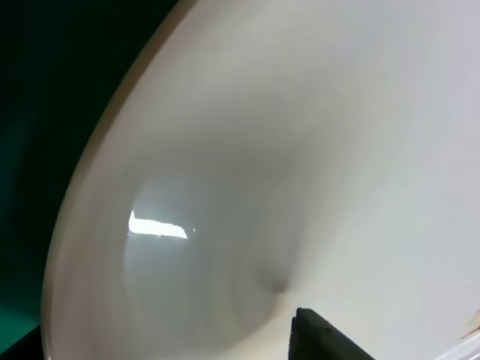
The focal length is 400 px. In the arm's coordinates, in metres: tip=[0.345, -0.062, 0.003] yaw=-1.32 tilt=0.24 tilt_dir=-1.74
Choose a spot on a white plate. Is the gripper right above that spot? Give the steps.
White plate: at (329, 166)
Spot straight below the gripper: (181, 315)
Offset right in the image ≈ 0.035 m
Offset up in the image ≈ 0.034 m
Image right, in the arm's axes = (cos(yaw), sin(yaw)) = (cos(-1.32), sin(-1.32)) = (0.248, -0.969)
Image up, in the arm's axes = (-sin(yaw), cos(yaw)) = (0.969, 0.248)
Move = offset right × image right + offset up × image up = 0.035 × (0.248, -0.969) + 0.034 × (0.969, 0.248) = (0.042, -0.025) m
New position = tip + move = (0.345, -0.062) + (0.042, -0.025) = (0.387, -0.087) m
Distance to move = √(0.042² + (-0.025)²) = 0.049 m
Lined up (within 0.02 m)? 0.049 ≥ 0.02, so no
